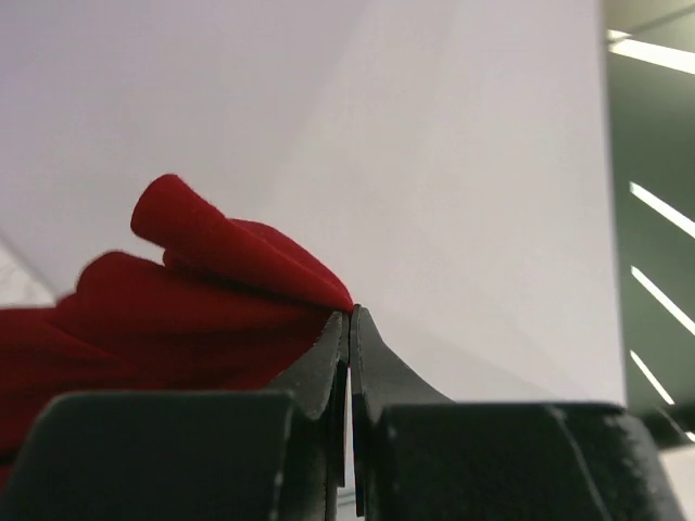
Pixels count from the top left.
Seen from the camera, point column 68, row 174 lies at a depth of 62.2 cm.
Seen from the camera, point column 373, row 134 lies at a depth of 60.7 cm.
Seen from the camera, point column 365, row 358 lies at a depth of 9.7 cm.
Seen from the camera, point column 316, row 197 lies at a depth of 65.6 cm.
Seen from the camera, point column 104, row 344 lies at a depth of 17.3 cm.
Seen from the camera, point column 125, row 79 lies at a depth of 55.5 cm.
